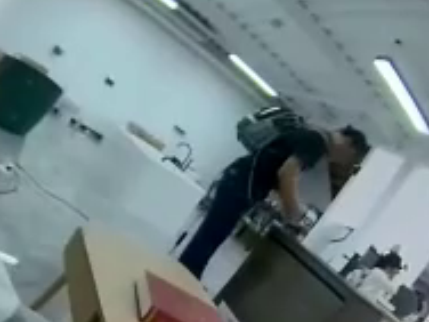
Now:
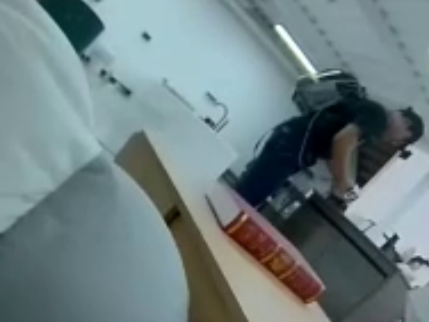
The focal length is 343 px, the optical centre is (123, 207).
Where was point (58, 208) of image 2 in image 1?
out of view
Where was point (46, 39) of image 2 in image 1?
out of view
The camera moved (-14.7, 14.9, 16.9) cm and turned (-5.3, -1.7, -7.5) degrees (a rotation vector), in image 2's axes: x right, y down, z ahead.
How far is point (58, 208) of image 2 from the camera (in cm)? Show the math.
Match in image 1: out of view, so can't triangulate
Estimated depth ~ 33.8 cm
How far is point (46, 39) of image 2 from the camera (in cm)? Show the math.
Match in image 1: out of view, so can't triangulate
Estimated depth ~ 31.6 cm
